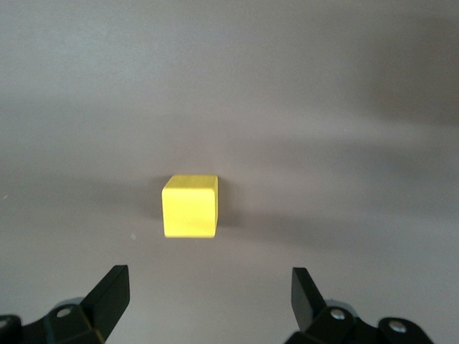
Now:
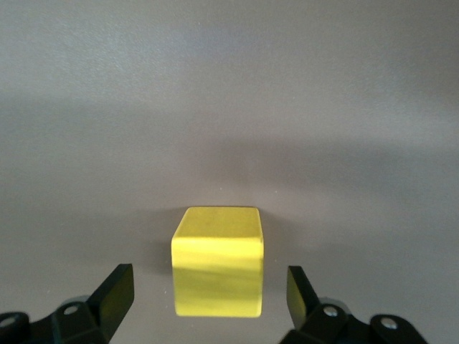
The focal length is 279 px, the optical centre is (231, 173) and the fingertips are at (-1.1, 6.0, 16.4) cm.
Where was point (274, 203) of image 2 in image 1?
[228, 173]
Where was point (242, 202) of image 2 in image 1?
[207, 172]
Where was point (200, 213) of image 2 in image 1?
[179, 178]
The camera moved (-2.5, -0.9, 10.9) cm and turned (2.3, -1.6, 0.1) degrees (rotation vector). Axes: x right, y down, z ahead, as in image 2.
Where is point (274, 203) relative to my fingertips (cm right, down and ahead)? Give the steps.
Same point in image 1: (228, 173)
Lens distortion: small
Corrected for the turn = (228, 173) rotated by (-2.3, 1.6, -0.1) degrees = (236, 184)
Disparity in x = 236 - 274 = -38 px
Pixels from centre = 236 - 231 = 5 px
Depth = (focal length * move right - pixels from centre * move ahead) / disparity = (279 * (-2.5) - 5 * 10.9) / (-38) = (-697.5 - 54.5) / (-38) = -752 / (-38) = 19.8 cm
Right of the camera = (x - centre x) * depth / focal length = (274 - 231) * 19.8 / 279 = 3.1 cm
Down from the camera = (y - centre y) * depth / focal length = (203 - 173) * 19.8 / 279 = 2.1 cm
Offset = (right, down, depth) - fingertips = (3.1, 2.1, 19.8) - (-1.1, 6.0, 16.4) = (4.2, -3.9, 3.4) cm
Between the fingers? no
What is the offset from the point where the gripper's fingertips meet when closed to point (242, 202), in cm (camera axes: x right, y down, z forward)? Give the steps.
Same point in image 1: (207, 172)
Lens distortion: small
Corrected for the turn = (207, 172) rotated by (-2.3, 1.6, -0.1) degrees = (215, 183)
Disparity in x = 215 - 242 = -27 px
Pixels from centre = 215 - 231 = -16 px
Depth = (focal length * move right - pixels from centre * move ahead) / disparity = (279 * (-2.5) - (-16) * 10.9) / (-27) = (-697.5 - (-174.4)) / (-27) = -523.1 / (-27) = 19.4 cm
Right of the camera = (x - centre x) * depth / focal length = (242 - 231) * 19.4 / 279 = 0.8 cm
Down from the camera = (y - centre y) * depth / focal length = (202 - 173) * 19.4 / 279 = 2.0 cm
Offset = (right, down, depth) - fingertips = (0.8, 2.0, 19.4) - (-1.1, 6.0, 16.4) = (1.9, -4.0, 3.0) cm
Between the fingers? no
